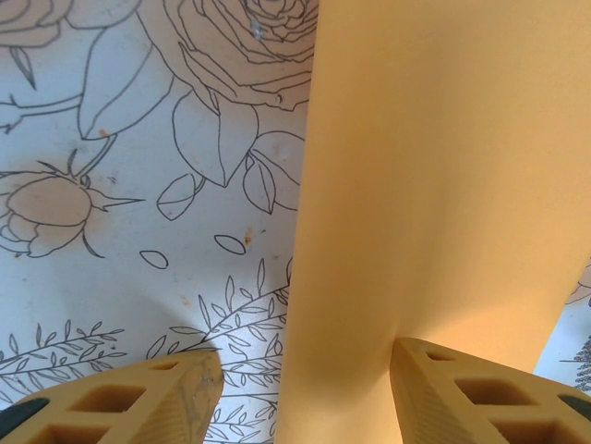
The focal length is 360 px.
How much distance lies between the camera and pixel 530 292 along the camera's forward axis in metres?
0.102

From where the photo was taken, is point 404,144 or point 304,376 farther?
point 304,376

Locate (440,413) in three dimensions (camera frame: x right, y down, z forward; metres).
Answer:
(0.026, 0.034, 0.064)

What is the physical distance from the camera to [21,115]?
0.059 m

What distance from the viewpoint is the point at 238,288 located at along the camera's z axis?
82 mm

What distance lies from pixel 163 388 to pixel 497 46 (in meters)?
0.091

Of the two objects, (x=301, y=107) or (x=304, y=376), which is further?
(x=304, y=376)

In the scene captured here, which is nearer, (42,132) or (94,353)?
(42,132)

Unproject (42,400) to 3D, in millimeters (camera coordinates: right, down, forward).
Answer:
(-44, 32, 64)

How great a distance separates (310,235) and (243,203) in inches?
0.62

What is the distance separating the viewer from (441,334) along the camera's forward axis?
9.9cm

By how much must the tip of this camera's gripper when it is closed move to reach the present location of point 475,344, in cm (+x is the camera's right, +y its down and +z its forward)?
(5.2, 0.1, 1.2)

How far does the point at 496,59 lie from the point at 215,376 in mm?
95

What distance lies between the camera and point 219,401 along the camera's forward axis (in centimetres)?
9.6

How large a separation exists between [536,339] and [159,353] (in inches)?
4.42

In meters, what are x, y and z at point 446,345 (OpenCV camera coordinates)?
(0.044, 0.035, 0.102)

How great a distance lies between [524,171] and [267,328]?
7.1cm

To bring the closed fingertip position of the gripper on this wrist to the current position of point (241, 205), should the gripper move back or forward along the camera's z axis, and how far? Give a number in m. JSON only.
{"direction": "back", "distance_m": 0.020}

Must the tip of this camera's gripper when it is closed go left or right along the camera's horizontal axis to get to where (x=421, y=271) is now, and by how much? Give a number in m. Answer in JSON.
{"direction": "right", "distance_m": 0.029}

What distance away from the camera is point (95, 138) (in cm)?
6.2

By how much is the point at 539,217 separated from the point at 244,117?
0.077 m

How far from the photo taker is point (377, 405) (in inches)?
4.11

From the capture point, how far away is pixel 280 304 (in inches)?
3.41

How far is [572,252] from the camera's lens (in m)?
0.100

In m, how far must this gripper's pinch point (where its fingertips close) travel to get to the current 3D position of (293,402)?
0.015
